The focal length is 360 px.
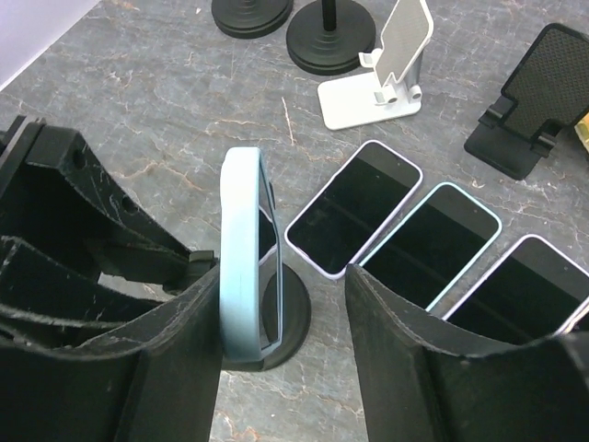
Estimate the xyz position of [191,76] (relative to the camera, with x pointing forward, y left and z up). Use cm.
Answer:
(46.8, 13.2, 19.0)

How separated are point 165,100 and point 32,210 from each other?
367mm

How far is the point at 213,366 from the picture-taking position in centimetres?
11.9

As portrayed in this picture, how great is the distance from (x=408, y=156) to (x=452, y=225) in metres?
0.091

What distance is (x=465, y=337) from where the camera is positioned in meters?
0.076

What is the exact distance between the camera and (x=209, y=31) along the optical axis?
48.9 centimetres

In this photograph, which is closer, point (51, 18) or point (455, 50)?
point (455, 50)

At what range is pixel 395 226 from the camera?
14.27 inches

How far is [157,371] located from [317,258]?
29.5 centimetres

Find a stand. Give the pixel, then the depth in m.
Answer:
(398, 53), 0.343 m

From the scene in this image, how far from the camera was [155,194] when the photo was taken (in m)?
0.420

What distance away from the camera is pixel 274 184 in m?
0.404

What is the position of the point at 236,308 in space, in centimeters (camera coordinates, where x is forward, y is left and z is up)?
(10.9, 1.7, -2.6)

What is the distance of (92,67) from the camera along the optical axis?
0.497 m

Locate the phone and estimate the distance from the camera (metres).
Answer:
(241, 258), 0.112 metres

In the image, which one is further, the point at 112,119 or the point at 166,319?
the point at 112,119

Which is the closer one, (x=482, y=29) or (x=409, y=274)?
(x=409, y=274)

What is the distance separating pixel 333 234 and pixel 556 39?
243 millimetres

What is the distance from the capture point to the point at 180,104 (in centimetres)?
45.7
